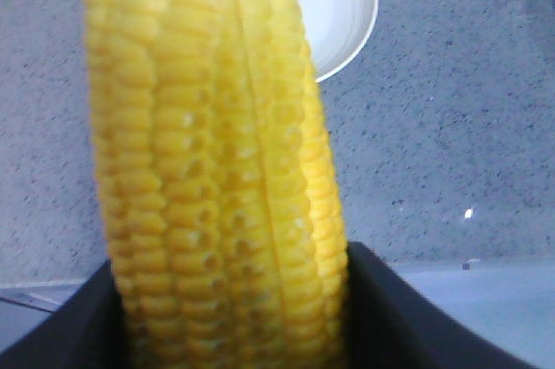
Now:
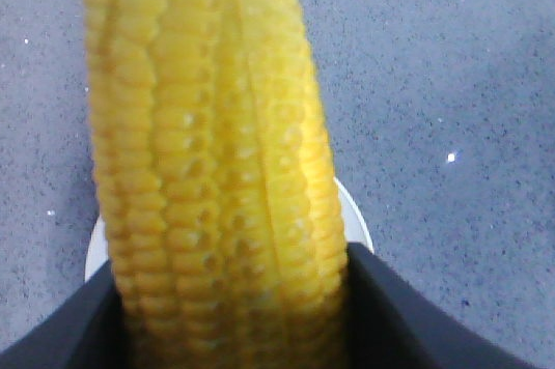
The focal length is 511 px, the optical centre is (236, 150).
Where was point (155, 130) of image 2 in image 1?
moved
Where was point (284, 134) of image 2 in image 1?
moved
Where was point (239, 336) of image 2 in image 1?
moved
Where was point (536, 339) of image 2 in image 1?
[506, 68]
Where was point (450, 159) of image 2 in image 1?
out of view
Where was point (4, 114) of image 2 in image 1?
out of view
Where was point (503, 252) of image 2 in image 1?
[484, 8]
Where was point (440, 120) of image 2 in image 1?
out of view
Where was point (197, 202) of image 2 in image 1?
moved
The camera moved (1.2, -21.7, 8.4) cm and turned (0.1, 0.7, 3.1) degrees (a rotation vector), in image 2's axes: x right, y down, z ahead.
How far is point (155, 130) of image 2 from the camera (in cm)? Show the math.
In image 1: it moved, so can't triangulate
Depth by eye ≈ 8.8 cm
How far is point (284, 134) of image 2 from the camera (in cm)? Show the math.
In image 1: it moved, so can't triangulate
Depth by eye ≈ 9.2 cm
